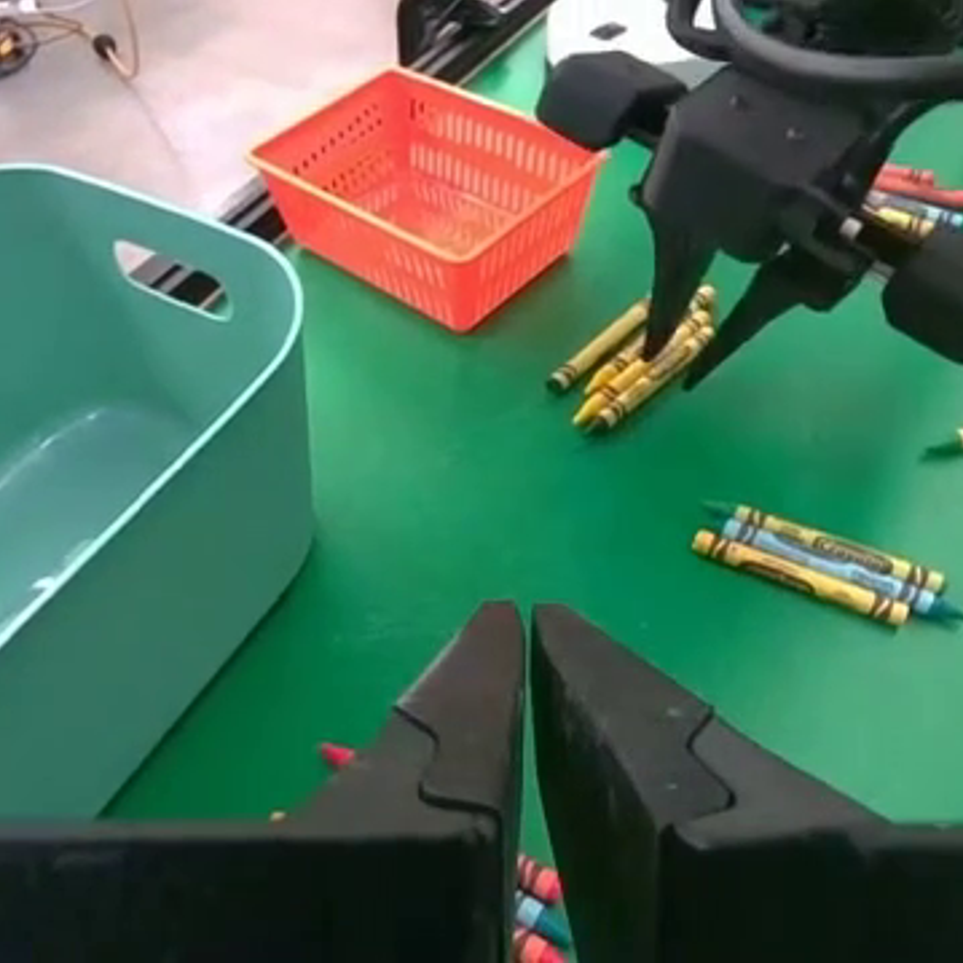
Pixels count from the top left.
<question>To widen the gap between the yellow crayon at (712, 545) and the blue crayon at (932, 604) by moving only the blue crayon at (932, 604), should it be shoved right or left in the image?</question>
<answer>right</answer>
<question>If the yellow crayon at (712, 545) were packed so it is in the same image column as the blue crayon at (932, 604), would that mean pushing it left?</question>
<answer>no</answer>
